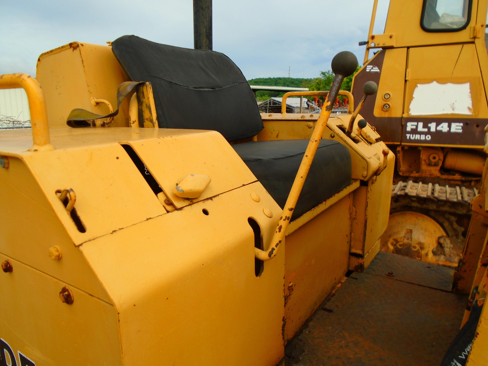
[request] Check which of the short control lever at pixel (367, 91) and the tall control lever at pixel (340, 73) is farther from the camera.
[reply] short control lever
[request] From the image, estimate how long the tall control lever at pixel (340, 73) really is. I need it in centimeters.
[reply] 49.2
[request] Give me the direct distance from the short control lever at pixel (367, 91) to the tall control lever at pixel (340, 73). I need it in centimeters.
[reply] 47.6
